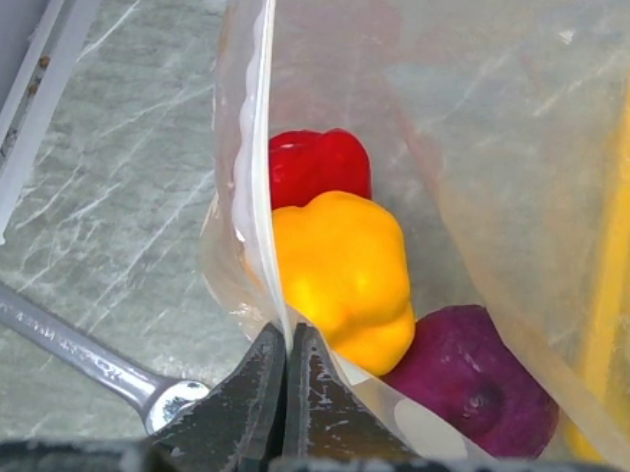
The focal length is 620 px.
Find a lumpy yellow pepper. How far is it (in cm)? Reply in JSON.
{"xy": [343, 259], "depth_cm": 24.2}
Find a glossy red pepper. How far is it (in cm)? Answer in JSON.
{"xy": [317, 160], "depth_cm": 30.7}
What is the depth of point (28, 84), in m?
0.438
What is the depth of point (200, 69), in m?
0.418
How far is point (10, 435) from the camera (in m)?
0.350
